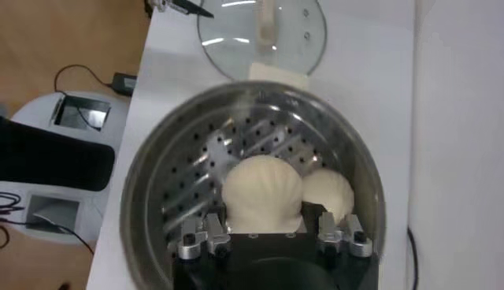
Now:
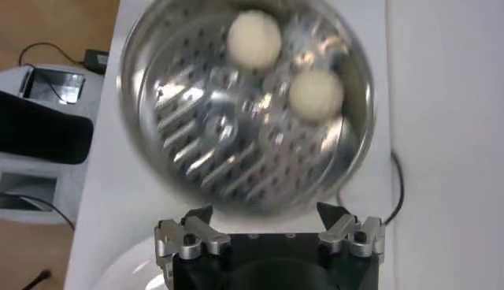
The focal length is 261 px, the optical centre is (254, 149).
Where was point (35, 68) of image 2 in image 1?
[66, 96]
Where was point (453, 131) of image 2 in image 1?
[479, 210]
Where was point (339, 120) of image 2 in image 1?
hidden
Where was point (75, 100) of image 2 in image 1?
[100, 125]
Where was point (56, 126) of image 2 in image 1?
[80, 157]
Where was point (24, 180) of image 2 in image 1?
[50, 202]
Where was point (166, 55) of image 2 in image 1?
[176, 151]
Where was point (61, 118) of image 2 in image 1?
[85, 148]
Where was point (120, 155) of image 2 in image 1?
hidden
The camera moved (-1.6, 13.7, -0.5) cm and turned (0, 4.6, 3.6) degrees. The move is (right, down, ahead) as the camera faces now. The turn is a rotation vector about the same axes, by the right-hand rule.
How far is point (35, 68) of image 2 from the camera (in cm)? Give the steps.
Match in image 1: (66, 96)
Lens distortion: small
Without the rotation = (66, 96) rotated by (0, -4.6, -3.6) degrees = (29, 106)
Disparity in y = 106 − 68 = 38 px
Pixels from centre = 106 − 149 = -43 px
Depth = (focal length × move down − pixels from centre × move ahead) ÷ disparity = (261 × 13.7 − (-43) × (-0.5)) ÷ 38 = (3575.7 − 21.5) ÷ 38 = 3554.2 ÷ 38 = 93.5 cm
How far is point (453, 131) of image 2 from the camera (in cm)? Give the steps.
Match in image 1: (479, 210)
Lens distortion: small
Without the rotation = (479, 210) rotated by (0, -4.6, -3.6) degrees = (448, 193)
Disparity in y = 193 − 131 = 62 px
Pixels from centre = 193 − 149 = 44 px
Depth = (focal length × move down − pixels from centre × move ahead) ÷ disparity = (261 × 13.7 − 44 × (-0.5)) ÷ 62 = (3575.7 − (-22)) ÷ 62 = 3597.7 ÷ 62 = 58.0 cm
